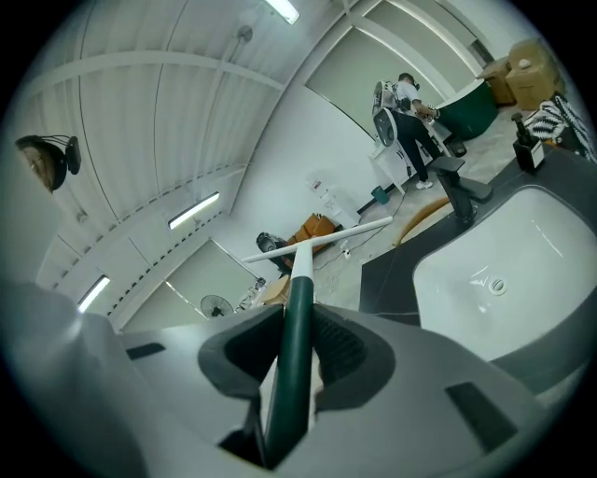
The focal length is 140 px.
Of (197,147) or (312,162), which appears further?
(312,162)

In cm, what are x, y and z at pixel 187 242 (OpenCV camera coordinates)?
(-296.1, 16.0, 323.2)

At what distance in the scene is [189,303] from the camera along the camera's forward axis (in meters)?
2.771

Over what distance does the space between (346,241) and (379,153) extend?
1.506m

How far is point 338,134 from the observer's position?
80.80 inches

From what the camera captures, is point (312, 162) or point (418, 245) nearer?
point (418, 245)

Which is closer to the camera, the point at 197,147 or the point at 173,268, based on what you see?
the point at 197,147

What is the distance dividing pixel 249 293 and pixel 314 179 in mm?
3309

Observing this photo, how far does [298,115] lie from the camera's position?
2054mm

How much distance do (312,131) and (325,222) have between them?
5.917 ft

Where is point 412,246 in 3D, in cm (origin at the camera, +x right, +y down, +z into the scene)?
(36.2, 3.0, 36.9)

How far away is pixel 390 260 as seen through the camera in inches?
16.44

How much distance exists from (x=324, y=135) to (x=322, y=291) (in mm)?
2588

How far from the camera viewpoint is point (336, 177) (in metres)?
2.495

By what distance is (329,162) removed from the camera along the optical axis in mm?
2380

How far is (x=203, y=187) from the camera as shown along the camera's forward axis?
217.1cm

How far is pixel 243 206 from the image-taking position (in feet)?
12.605
